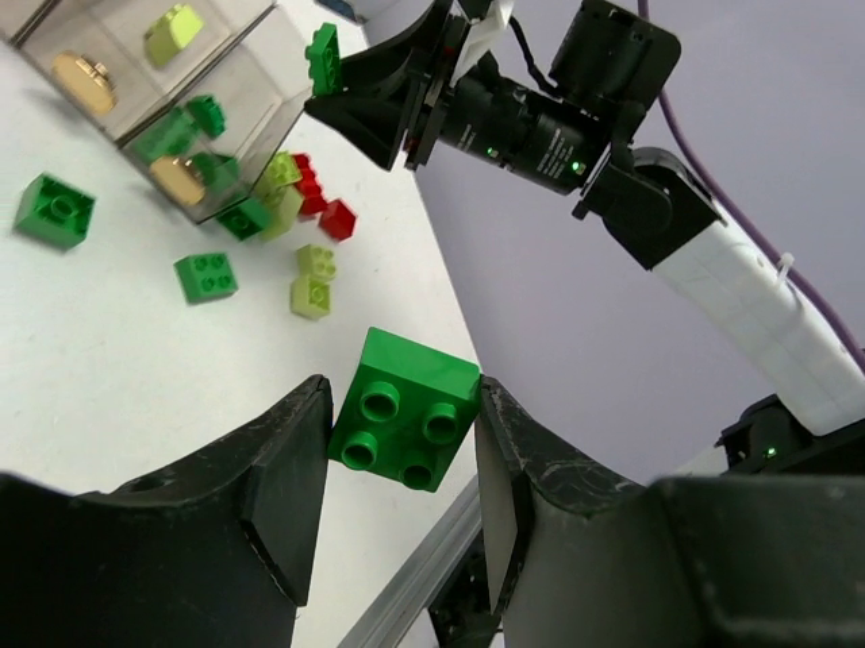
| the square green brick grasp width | 1.2 inches |
